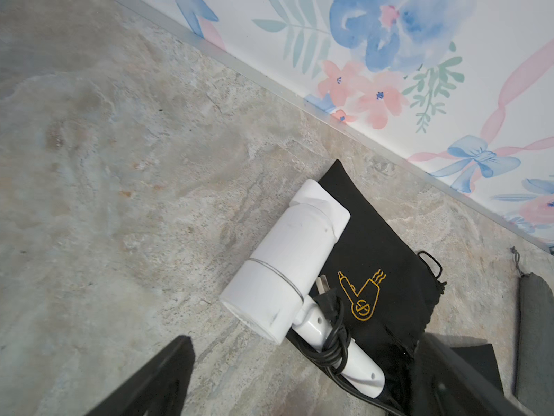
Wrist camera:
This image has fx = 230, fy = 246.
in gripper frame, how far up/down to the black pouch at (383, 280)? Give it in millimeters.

Move the gripper 136 millimeters down.

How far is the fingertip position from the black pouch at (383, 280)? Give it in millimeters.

Looks like 252 millimeters.

